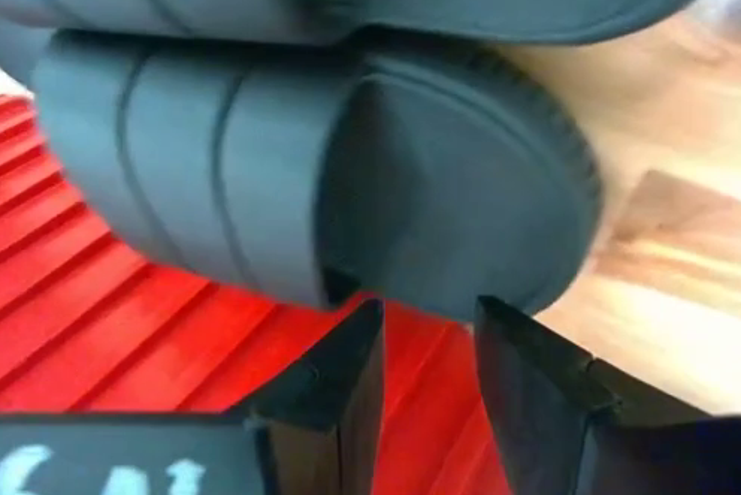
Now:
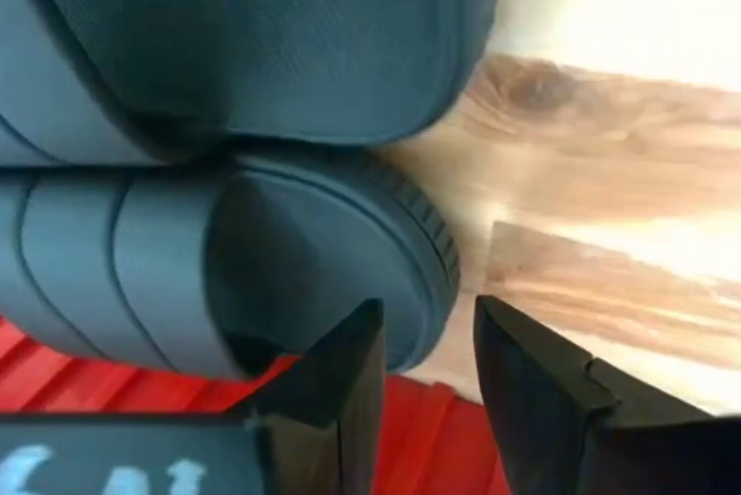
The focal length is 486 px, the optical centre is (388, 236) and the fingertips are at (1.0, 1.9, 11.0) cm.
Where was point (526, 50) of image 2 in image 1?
out of view
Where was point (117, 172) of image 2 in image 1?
[237, 55]
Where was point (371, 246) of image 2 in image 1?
[509, 178]
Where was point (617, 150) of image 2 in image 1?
out of view
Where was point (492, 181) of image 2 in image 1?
[662, 119]
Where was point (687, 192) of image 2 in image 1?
out of view
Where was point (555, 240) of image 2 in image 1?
[721, 199]
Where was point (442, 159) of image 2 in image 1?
[606, 85]
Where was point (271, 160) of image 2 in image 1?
[408, 64]
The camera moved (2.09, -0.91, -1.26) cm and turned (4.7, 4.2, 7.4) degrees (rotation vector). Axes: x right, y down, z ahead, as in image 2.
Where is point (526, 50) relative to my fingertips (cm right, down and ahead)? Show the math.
In image 1: out of view, so can't triangulate
Depth by eye: about 9.2 cm
Right of the camera = (x - centre x) * depth / focal length = (526 - 388) * 9.2 / 486 = 2.6 cm
Down from the camera = (y - centre y) * depth / focal length = (50 - 236) * 9.2 / 486 = -3.5 cm
Offset = (right, down, depth) - fingertips = (2.6, -3.5, 9.2) - (1.0, 1.9, 11.0) = (1.6, -5.4, -1.8) cm
Would the fingertips close on that exact spot? no
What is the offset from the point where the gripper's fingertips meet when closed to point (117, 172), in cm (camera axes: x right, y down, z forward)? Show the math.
In image 1: (237, 55)
Lens distortion: small
Without the rotation = (237, 55) rotated by (-4.7, -4.2, -7.4) degrees = (182, 118)
Parallax in x = 182 - 117 = 65 px
Pixels from centre = 182 - 388 = -206 px
Depth = (focal length * move right - pixels from centre * move ahead) / parallax = (486 * 2.09 - (-206) * (-1.26)) / 65 = (1015.74 - 259.56) / 65 = 756.18 / 65 = 11.6 cm
Right of the camera = (x - centre x) * depth / focal length = (117 - 388) * 11.6 / 486 = -6.5 cm
Down from the camera = (y - centre y) * depth / focal length = (172 - 236) * 11.6 / 486 = -1.5 cm
Offset = (right, down, depth) - fingertips = (-6.5, -1.5, 11.6) - (1.0, 1.9, 11.0) = (-7.5, -3.4, 0.6) cm
Would the fingertips close on that exact spot? no
